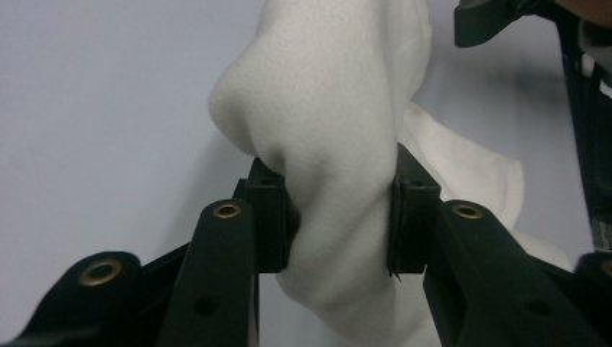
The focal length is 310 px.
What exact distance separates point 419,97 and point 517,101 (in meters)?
0.082

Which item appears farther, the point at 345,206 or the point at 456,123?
the point at 456,123

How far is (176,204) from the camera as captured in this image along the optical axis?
0.170 metres

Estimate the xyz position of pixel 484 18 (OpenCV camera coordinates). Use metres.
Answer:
(0.076, -0.065, 0.131)

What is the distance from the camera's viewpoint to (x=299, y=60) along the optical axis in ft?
0.238

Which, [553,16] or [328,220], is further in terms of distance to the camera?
[553,16]

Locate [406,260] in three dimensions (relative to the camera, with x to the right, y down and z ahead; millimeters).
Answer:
(28, 24, 86)

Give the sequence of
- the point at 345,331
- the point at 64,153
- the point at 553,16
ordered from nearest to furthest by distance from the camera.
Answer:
the point at 345,331 < the point at 64,153 < the point at 553,16

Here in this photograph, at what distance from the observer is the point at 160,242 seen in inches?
6.20

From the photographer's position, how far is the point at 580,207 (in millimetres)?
199

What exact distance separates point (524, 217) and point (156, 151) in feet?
0.745

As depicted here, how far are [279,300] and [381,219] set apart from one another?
8.6 cm

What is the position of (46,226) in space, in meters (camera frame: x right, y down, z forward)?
(-0.130, 0.027, 0.156)

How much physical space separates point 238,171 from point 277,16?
0.119 metres

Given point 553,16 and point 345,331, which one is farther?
point 553,16

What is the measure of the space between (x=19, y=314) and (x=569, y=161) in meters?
0.329

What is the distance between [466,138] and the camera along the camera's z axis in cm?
21.8

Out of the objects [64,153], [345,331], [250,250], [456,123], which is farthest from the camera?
[456,123]

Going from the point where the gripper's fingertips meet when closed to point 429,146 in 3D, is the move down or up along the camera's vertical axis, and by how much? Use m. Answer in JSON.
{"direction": "up", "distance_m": 0.024}

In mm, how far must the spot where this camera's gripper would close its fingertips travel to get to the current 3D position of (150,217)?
107

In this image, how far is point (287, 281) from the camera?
94mm

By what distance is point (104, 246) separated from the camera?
15.4cm

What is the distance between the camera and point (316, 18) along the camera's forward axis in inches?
2.95

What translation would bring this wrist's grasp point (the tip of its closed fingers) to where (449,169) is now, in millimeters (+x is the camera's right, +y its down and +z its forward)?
(82, -9, 86)

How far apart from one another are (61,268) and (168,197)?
5.7 cm

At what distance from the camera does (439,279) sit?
76 mm

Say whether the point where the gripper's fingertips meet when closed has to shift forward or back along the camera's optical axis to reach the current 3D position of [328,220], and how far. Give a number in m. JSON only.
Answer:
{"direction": "back", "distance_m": 0.031}
